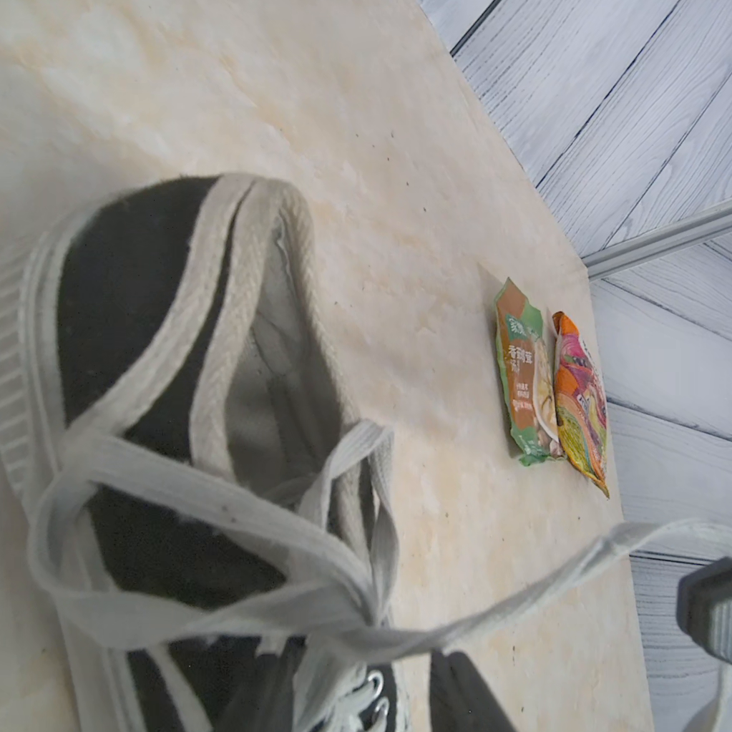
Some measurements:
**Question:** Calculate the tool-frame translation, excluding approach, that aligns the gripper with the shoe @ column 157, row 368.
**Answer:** Left: 4 centimeters / up: 5 centimeters.

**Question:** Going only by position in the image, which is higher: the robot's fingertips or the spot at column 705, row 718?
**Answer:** The robot's fingertips.

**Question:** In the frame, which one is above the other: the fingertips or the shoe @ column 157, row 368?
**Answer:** The shoe @ column 157, row 368.

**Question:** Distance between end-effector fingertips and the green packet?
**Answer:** About 37 centimeters.

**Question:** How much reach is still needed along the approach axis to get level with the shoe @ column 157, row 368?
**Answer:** About 3 centimeters.

